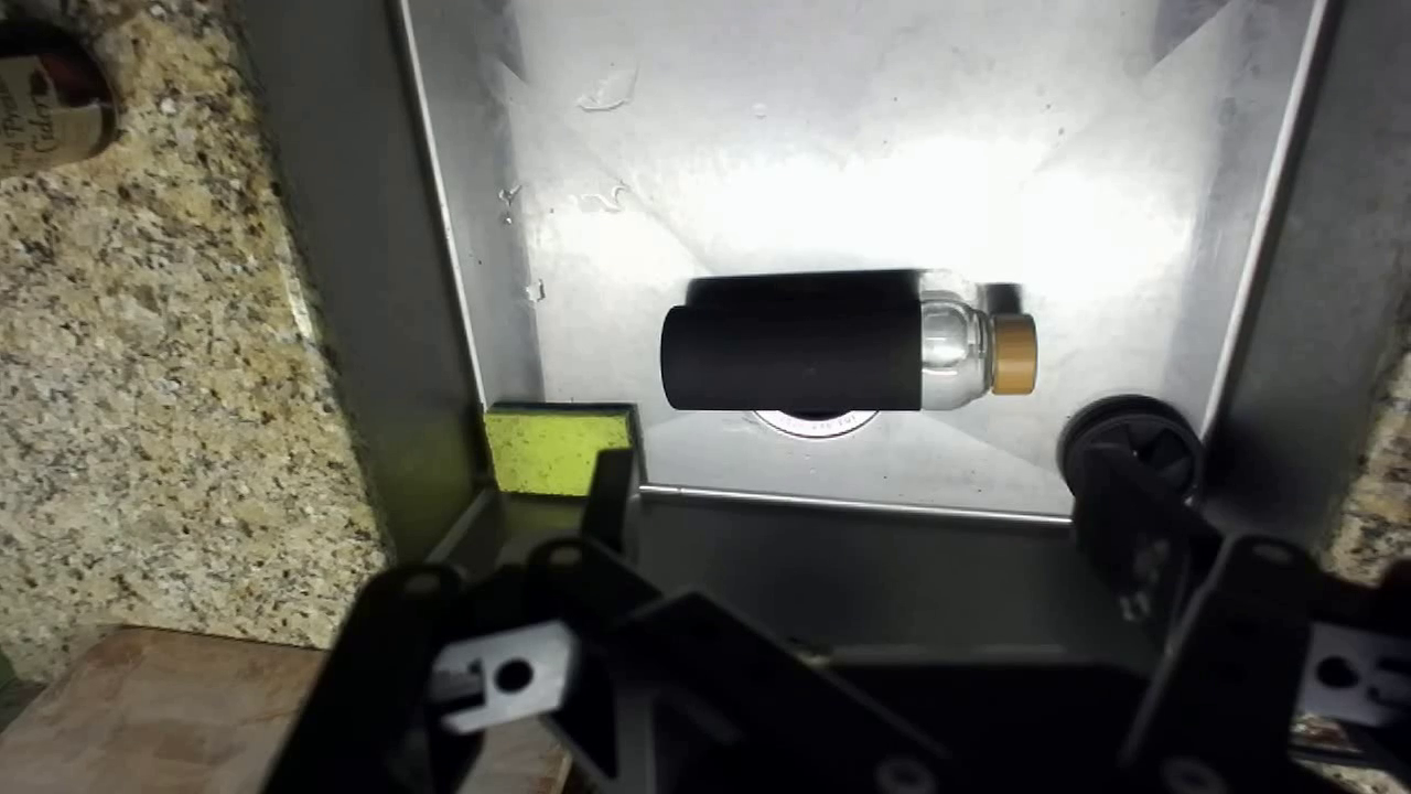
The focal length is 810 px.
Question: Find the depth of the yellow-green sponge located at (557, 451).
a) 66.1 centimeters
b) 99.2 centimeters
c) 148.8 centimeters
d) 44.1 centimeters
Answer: a) 66.1 centimeters

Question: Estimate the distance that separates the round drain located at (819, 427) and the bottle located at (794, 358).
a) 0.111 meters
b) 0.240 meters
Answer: a) 0.111 meters

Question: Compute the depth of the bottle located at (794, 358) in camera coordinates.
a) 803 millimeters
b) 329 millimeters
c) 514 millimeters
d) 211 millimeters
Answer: c) 514 millimeters

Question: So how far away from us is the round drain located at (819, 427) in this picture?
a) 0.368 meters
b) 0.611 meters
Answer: b) 0.611 meters

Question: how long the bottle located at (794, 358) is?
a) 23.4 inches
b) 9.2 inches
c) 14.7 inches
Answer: b) 9.2 inches

